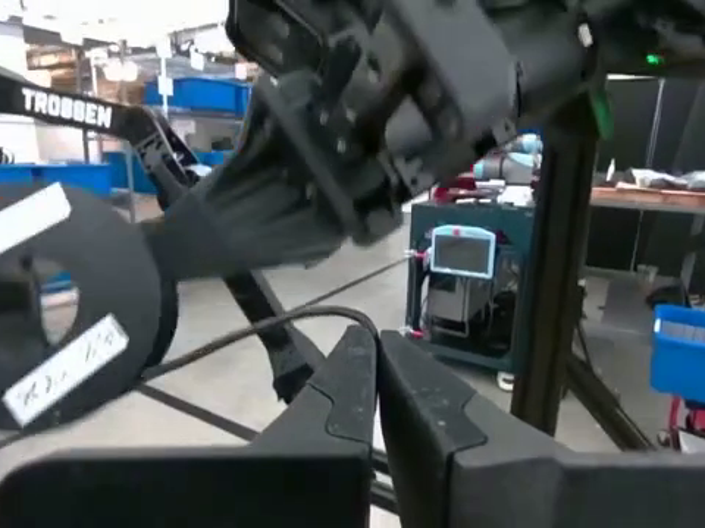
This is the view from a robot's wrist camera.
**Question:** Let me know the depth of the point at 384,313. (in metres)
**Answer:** approx. 3.335 m

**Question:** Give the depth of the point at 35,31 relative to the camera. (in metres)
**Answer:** approx. 3.283 m

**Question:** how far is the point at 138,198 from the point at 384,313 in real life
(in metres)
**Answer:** approx. 1.923 m

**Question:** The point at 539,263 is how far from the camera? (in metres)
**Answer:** approx. 0.407 m

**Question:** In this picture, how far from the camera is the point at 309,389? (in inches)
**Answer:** approx. 2.9 in

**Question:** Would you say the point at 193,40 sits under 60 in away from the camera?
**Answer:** no

